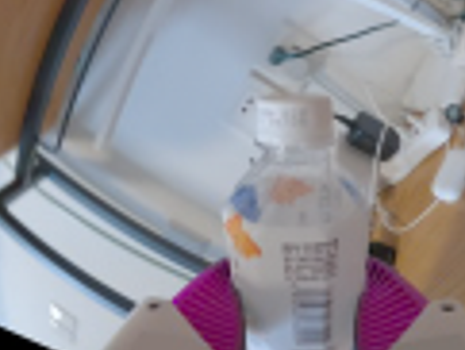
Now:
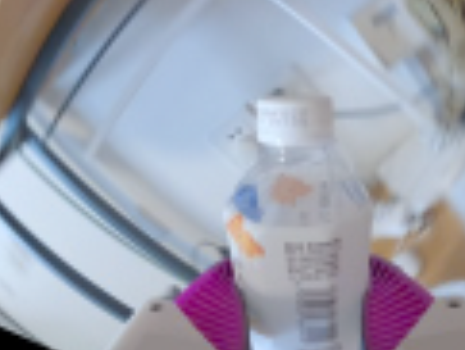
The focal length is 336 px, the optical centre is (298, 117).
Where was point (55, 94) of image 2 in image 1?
[68, 122]
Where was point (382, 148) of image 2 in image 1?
[399, 78]
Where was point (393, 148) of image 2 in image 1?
[410, 75]
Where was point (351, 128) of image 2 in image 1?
[361, 66]
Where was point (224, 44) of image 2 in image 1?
[215, 19]
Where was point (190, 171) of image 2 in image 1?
[214, 161]
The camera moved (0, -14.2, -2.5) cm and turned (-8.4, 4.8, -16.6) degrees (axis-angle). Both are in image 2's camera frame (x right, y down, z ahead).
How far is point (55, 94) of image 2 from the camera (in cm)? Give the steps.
In image 1: (68, 122)
Lens distortion: too large to triangulate
Depth ≈ 47.1 cm
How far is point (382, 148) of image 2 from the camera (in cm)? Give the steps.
In image 1: (399, 78)
Lens distortion: small
With the camera's turn undone = (399, 78) rotated by (8.4, -4.8, 16.6) degrees = (385, 56)
Disparity in y = 56 - 148 = -92 px
Pixels from centre = 56 - 117 = -61 px
Depth = (focal length × move down - pixels from centre × move ahead) / disparity = (336 × (-14.2) - (-61) × (-2.5)) / (-92) = (-4771.2 - 152.5) / (-92) = -4923.7 / (-92) = 53.5 cm
